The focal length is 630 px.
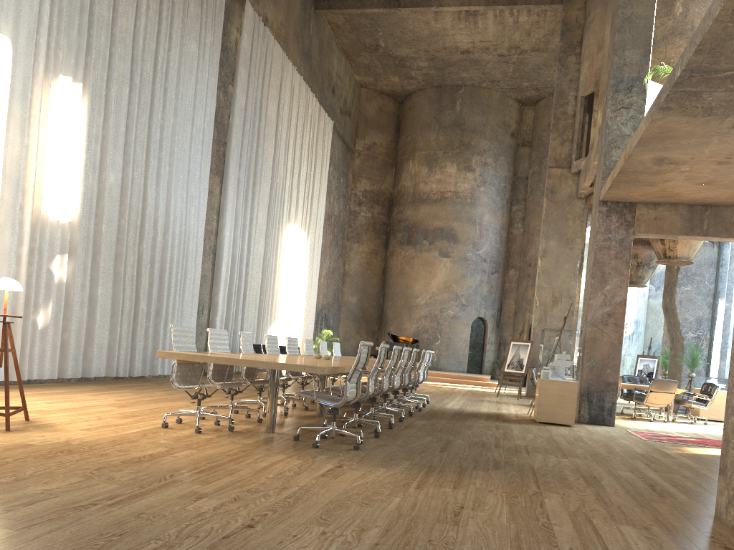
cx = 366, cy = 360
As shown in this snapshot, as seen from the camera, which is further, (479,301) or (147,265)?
(479,301)

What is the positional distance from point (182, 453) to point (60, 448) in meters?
0.88

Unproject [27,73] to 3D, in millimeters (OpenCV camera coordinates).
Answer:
(-4461, -3772, 8280)

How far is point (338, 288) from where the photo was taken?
25.3 metres

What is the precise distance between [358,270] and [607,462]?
20.3 metres

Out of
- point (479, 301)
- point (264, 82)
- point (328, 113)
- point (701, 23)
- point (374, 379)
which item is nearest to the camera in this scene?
point (701, 23)

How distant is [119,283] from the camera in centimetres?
1059

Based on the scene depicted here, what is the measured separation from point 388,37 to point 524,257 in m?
9.82

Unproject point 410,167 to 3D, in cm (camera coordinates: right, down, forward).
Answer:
(176, -785, 2561)

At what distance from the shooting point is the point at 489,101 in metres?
24.8

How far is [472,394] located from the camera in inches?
647

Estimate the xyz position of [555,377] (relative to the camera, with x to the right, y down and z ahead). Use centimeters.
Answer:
(756, 68, 2523)

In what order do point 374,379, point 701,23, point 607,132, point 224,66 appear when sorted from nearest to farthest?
point 701,23 < point 374,379 < point 607,132 < point 224,66

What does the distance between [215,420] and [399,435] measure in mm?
2089

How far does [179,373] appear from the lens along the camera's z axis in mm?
6184

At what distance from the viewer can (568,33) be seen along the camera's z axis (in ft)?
58.1

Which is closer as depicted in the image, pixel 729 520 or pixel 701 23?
pixel 729 520

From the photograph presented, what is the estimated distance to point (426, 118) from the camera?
2517 cm

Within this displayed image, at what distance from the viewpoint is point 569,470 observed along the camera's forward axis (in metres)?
5.84

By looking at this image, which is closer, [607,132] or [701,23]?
[701,23]

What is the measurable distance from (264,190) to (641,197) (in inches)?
375

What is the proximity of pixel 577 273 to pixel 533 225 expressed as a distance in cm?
819

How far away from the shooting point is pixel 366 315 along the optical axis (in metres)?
26.4
